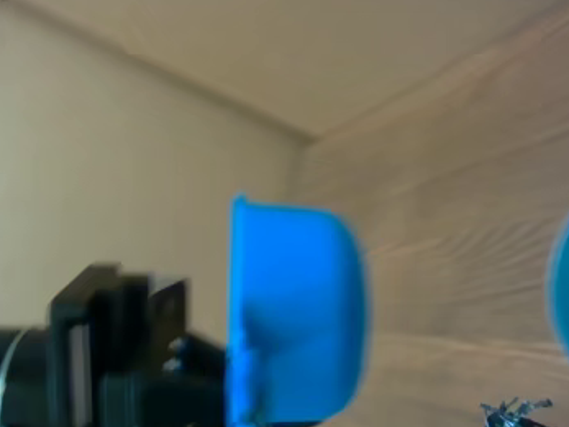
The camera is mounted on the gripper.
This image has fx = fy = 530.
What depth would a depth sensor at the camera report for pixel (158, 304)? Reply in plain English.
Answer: Estimated at 0.237 metres.
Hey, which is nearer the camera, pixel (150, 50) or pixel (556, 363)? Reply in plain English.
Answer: Looks like pixel (556, 363).
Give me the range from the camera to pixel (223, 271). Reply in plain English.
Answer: Around 1.014 metres.
